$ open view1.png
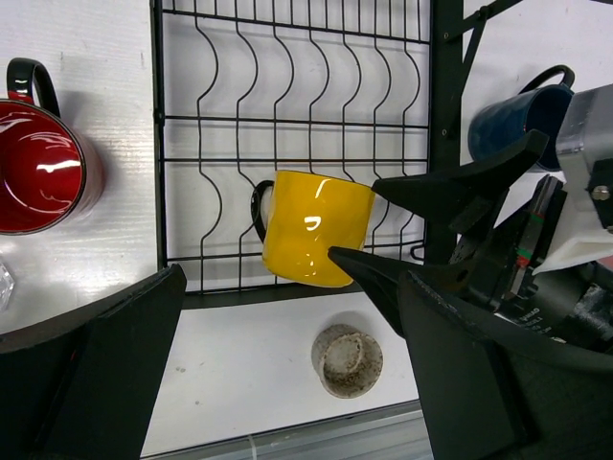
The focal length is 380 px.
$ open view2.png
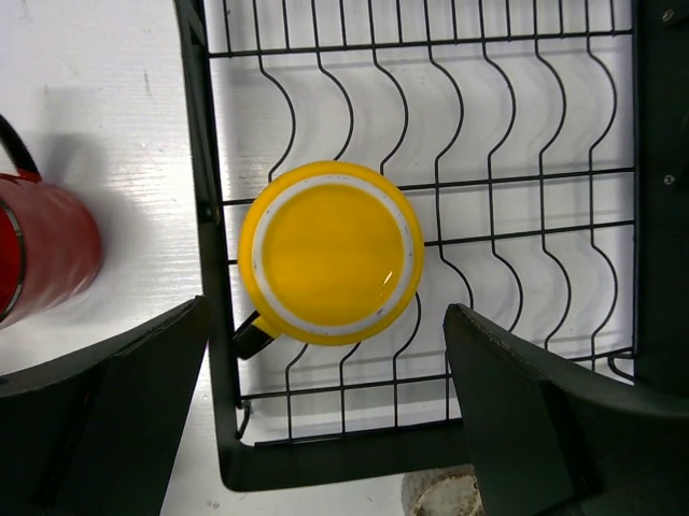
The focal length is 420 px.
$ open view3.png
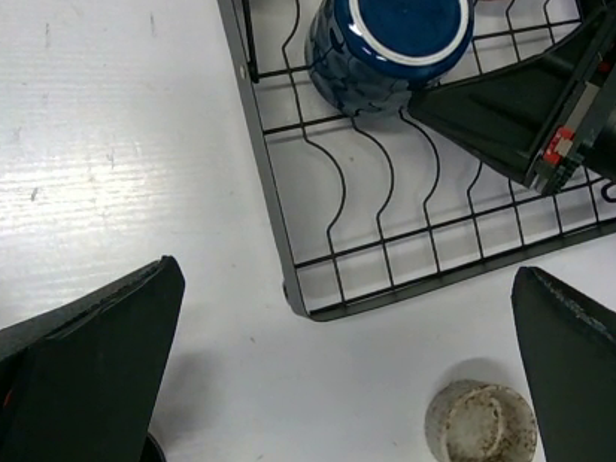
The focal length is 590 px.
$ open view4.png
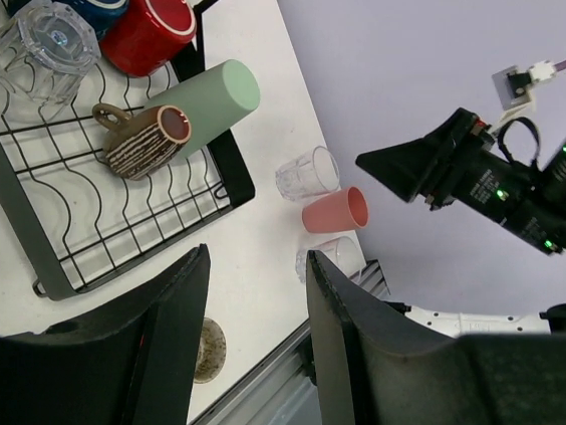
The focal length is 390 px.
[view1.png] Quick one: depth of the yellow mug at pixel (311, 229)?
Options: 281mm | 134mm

281mm

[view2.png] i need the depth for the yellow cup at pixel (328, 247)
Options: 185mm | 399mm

185mm

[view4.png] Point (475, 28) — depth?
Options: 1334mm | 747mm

747mm

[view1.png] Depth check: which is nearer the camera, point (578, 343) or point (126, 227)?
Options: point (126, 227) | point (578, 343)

point (578, 343)

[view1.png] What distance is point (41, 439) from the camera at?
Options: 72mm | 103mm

72mm

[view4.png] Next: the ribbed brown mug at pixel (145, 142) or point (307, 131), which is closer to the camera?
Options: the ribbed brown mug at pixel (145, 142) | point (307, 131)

the ribbed brown mug at pixel (145, 142)

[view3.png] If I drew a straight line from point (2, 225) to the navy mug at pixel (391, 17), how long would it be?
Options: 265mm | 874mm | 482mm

265mm

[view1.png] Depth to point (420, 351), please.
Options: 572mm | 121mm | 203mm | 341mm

121mm

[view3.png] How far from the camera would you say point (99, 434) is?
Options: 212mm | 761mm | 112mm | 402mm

112mm

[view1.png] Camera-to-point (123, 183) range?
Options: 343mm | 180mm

343mm

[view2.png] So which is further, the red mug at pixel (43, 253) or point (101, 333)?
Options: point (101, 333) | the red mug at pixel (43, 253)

point (101, 333)

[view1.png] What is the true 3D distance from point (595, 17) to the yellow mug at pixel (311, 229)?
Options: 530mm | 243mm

530mm

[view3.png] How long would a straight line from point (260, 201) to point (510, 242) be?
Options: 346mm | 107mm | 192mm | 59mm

192mm

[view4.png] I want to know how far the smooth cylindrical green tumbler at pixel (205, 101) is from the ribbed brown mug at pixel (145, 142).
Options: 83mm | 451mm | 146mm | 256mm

83mm

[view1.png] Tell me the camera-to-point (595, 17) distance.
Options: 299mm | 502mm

502mm

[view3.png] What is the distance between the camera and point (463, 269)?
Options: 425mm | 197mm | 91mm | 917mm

425mm

